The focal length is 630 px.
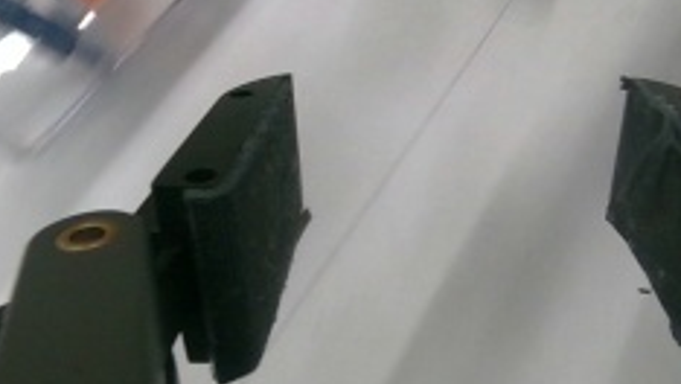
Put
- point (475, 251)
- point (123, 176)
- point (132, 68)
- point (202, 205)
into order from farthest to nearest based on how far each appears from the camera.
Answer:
point (132, 68) → point (123, 176) → point (475, 251) → point (202, 205)

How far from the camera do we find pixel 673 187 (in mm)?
92

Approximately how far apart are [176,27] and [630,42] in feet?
0.49

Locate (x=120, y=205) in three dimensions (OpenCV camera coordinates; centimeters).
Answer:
(-6.3, 0.4, 19.1)

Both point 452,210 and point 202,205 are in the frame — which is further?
point 452,210

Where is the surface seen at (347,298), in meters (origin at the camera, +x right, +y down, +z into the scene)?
(0.002, 0.027, 0.164)

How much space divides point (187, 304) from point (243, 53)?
139 mm

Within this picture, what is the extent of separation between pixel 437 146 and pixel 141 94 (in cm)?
9.8

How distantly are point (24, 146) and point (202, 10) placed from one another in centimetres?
7.1

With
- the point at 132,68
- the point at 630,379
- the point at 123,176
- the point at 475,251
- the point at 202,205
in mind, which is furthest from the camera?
the point at 132,68

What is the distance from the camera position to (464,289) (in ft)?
0.52

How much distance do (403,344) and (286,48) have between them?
0.344ft

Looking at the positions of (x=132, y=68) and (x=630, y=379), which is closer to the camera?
(x=630, y=379)

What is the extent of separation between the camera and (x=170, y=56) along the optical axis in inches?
8.49

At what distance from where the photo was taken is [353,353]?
15.7 centimetres

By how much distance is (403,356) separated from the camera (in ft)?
0.51

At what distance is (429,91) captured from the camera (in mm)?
190

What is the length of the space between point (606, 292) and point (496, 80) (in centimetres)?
7.2

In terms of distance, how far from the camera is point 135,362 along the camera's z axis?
0.200 ft

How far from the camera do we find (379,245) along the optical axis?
16.9cm

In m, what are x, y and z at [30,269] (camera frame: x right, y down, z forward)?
(-0.034, 0.009, 0.075)

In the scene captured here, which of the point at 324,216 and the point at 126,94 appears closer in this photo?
the point at 324,216

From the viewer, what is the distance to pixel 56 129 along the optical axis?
0.688 ft
